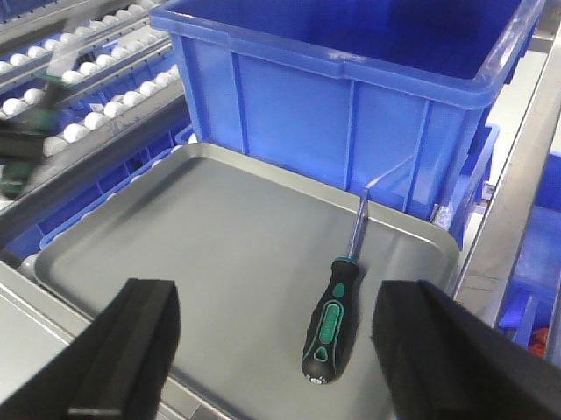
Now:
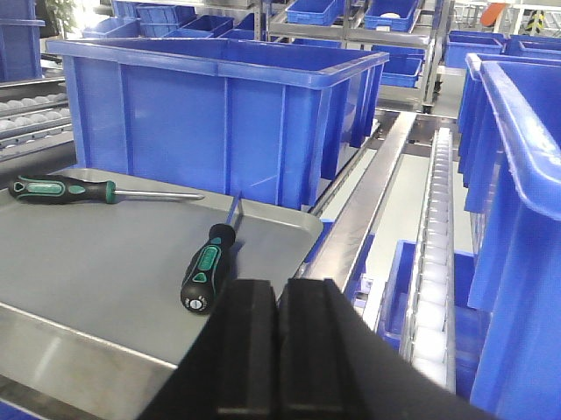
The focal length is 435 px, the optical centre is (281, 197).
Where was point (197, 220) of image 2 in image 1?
[320, 224]
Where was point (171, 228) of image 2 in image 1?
[290, 237]
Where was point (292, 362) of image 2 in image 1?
on the gripper
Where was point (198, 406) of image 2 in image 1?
on the gripper
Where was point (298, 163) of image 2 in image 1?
[435, 174]
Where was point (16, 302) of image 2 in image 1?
hidden
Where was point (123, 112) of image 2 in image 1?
[236, 95]
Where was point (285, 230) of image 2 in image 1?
[411, 245]
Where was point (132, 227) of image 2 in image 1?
[252, 233]
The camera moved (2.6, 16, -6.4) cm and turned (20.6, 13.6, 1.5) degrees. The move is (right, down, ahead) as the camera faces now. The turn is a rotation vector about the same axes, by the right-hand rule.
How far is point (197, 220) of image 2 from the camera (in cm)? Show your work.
Same point in image 1: (320, 224)
Lens distortion: small
Corrected for the turn = (320, 224) rotated by (-20.6, -13.6, -1.5) degrees = (217, 394)
Parallax in y = 394 - 220 = 174 px
Pixels from centre = 394 - 197 = 197 px
Depth = (focal length * move down - pixels from centre * move ahead) / parallax = (435 * 16 - 197 * (-6.4)) / 174 = (6960 - (-1260.8)) / 174 = 8220.8 / 174 = 47.2 cm
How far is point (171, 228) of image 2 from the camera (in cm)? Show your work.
Same point in image 1: (290, 237)
Lens distortion: small
Corrected for the turn = (290, 237) rotated by (-20.6, -13.6, -1.5) degrees = (183, 413)
Parallax in y = 413 - 228 = 185 px
Pixels from centre = 413 - 197 = 216 px
Depth = (focal length * move down - pixels from centre * move ahead) / parallax = (435 * 16 - 216 * (-6.4)) / 185 = (6960 - (-1382.4)) / 185 = 8342.4 / 185 = 45.1 cm
